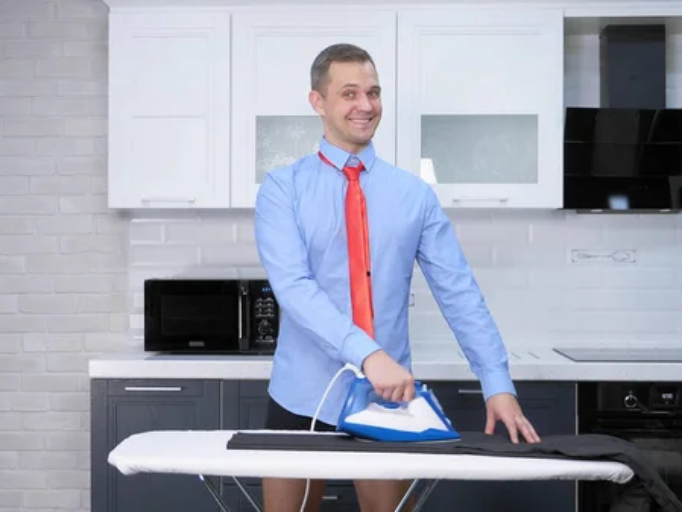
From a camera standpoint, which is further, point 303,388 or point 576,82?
point 576,82

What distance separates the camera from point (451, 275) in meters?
2.19

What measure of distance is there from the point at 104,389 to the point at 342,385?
1.44 m

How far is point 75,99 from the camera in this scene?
383cm

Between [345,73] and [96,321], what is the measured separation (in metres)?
2.19

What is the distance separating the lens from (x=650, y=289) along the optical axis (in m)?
3.76

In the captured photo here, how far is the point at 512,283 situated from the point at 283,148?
1.11m

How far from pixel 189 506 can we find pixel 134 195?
3.76 ft

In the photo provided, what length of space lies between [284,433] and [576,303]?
7.12 ft

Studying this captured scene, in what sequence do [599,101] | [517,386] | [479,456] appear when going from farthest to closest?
[599,101]
[517,386]
[479,456]

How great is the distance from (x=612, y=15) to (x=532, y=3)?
32cm

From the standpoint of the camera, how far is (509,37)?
3406 millimetres

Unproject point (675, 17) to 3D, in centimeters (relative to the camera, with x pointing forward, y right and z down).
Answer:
(347, 125, -89)

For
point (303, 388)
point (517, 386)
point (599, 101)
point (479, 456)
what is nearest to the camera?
point (479, 456)

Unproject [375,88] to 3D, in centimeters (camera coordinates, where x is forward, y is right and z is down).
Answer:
(202, 8, -37)

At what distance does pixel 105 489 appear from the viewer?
3266 millimetres

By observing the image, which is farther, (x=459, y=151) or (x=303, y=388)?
(x=459, y=151)

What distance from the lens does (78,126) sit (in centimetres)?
383

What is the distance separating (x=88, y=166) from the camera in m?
3.83

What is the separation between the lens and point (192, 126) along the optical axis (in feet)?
11.2

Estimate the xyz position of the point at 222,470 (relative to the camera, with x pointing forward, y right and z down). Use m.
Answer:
(1.62, -0.21, 0.37)

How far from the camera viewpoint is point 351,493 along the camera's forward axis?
125 inches
